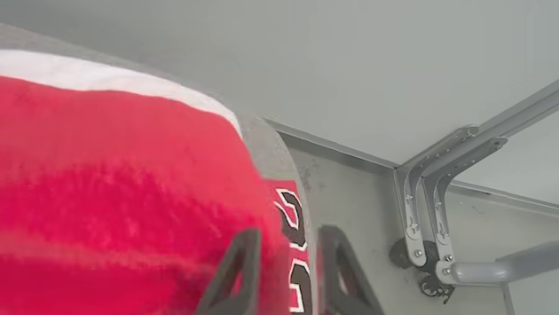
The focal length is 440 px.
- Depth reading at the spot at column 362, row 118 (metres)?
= 0.748
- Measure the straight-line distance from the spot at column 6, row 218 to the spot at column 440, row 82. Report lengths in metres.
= 0.654
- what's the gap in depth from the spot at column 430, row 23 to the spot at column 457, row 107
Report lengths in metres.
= 0.144
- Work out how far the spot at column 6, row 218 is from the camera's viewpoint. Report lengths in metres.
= 0.129
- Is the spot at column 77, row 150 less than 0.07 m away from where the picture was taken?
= no
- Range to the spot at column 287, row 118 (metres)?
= 0.746
